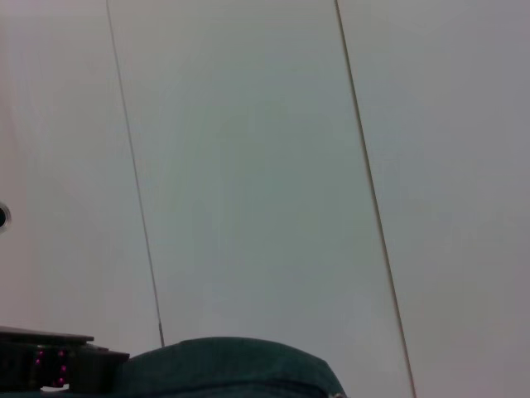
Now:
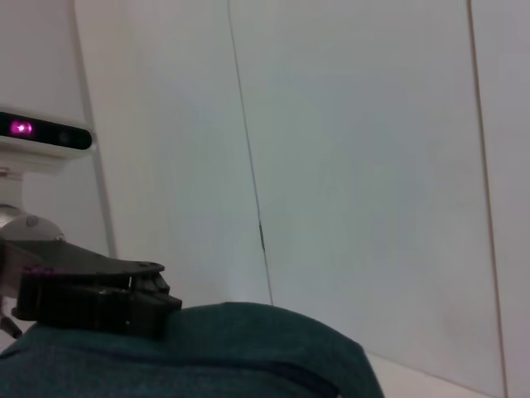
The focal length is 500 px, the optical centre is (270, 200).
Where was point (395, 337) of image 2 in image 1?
out of view
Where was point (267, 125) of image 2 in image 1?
[168, 216]
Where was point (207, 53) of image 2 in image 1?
[100, 151]
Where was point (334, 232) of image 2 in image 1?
[243, 316]
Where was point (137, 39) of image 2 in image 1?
[17, 142]
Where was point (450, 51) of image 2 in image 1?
[340, 136]
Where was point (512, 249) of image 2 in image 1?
[413, 305]
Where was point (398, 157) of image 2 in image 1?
[302, 232]
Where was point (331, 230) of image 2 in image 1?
[240, 315]
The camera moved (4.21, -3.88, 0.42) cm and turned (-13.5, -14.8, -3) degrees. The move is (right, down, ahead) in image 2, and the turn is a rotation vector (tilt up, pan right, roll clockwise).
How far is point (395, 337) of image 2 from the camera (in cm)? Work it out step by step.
In image 1: out of view, so can't triangulate
Depth ~ 54.1 cm
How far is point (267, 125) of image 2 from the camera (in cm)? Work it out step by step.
In image 1: (168, 216)
Lens distortion: small
With the camera's turn undone = (168, 216) rotated by (13.5, 14.8, 3) degrees = (301, 95)
Parallax in x = 301 - 267 = 34 px
Pixels from centre = 301 - 270 = 31 px
Depth = (focal length * move right - pixels from centre * move ahead) / parallax = (500 * 4.21 - 31 * 0.42) / 34 = (2105 - 13.02) / 34 = 2091.98 / 34 = 61.5 cm
